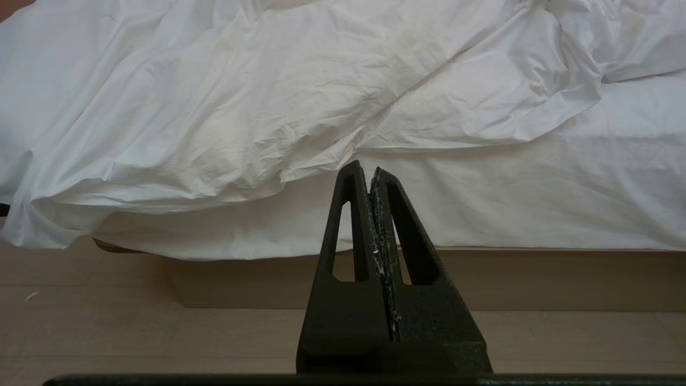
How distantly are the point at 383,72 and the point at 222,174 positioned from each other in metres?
0.26

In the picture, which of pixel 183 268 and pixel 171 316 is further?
pixel 171 316

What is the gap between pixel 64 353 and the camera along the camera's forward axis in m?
0.78

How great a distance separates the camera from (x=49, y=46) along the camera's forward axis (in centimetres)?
58.4

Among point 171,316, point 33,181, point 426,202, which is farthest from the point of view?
point 171,316

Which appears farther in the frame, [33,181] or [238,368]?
[238,368]

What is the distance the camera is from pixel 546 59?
47.2cm

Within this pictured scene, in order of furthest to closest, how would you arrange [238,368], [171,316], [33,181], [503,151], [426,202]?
[171,316] > [238,368] > [426,202] > [503,151] > [33,181]

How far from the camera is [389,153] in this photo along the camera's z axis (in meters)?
0.53

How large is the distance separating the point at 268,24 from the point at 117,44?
0.26 m

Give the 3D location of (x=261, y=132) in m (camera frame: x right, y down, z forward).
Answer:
(-0.111, -0.083, 0.465)

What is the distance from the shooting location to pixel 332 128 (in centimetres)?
45.4

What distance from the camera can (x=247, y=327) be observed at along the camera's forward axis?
82.4cm

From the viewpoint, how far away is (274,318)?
2.772ft

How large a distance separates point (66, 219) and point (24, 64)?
0.31m

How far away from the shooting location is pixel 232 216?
1.901 feet

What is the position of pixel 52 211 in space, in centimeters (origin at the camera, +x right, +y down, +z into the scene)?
(-36.7, 2.2, 43.2)

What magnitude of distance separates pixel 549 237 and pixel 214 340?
2.428 ft

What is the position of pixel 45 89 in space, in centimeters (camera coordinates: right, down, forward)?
(-45.9, -16.1, 52.8)

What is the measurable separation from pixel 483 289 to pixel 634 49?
55.5 centimetres

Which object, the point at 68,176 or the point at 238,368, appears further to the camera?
the point at 238,368

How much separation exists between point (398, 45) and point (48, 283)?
105.0 centimetres

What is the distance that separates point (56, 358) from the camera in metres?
0.77
